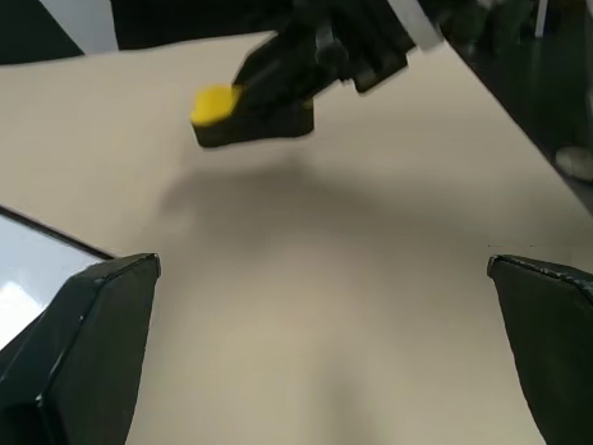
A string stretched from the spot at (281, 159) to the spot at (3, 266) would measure 174 mm.
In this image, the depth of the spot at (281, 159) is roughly 312 mm.
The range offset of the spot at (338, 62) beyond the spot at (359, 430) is 51 mm.
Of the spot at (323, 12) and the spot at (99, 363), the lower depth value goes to the spot at (99, 363).
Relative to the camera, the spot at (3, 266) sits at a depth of 180 mm.
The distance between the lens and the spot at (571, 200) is 259 mm.
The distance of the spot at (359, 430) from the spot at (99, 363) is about 118 mm.
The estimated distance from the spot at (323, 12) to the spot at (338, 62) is 24 mm.
